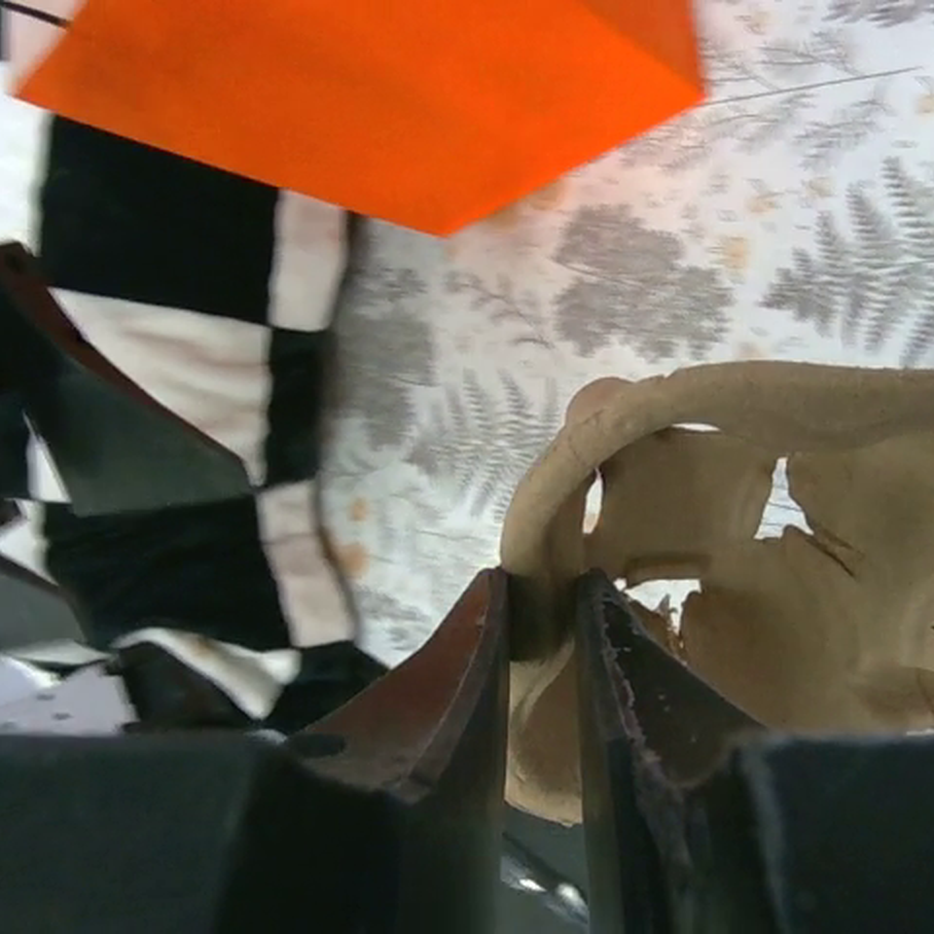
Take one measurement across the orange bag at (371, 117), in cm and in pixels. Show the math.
Real size ≈ 30.1 cm
Endpoints: (69, 117), (668, 117)
Size in pixels = 668 − 69 = 599 px
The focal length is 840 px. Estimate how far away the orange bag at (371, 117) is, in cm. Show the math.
Distance = focal length × real size ÷ size in pixels = 840 × 30.1 ÷ 599 = 42.2 cm
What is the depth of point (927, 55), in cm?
38.1
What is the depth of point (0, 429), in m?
0.291
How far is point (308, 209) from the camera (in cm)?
59.1
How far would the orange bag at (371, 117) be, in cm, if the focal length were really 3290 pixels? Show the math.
Distance = focal length × real size ÷ size in pixels = 3290 × 30.1 ÷ 599 = 165.3 cm
